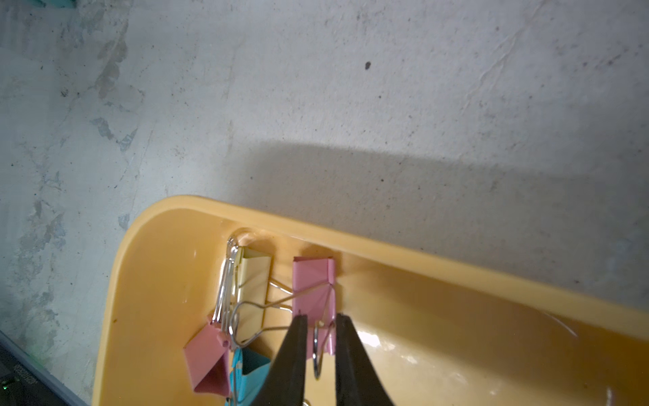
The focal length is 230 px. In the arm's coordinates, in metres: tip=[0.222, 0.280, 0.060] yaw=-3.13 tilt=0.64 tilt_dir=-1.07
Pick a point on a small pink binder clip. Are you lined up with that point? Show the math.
Small pink binder clip: pixel (312, 277)
Where the gripper would land, going straight down: (322, 331)
Error right in the image ≈ -0.017 m
Error up in the image ≈ 0.012 m
Image right, in the arm's axes = (cos(yaw), sin(yaw)) = (cos(-3.13), sin(-3.13)) = (-1.000, -0.012)
Image up, in the arm's axes = (-sin(yaw), cos(yaw)) = (0.012, -1.000)
Move = error right × image right + error up × image up = -0.017 × (-1.000, -0.012) + 0.012 × (0.012, -1.000) = (0.017, -0.012) m
New position = tip + move = (0.222, 0.280) + (0.017, -0.012) = (0.239, 0.268) m
Length of the move = √(0.017² + (-0.012)²) = 0.021 m
Lined up (within 0.02 m)? 0.021 ≥ 0.02, so no
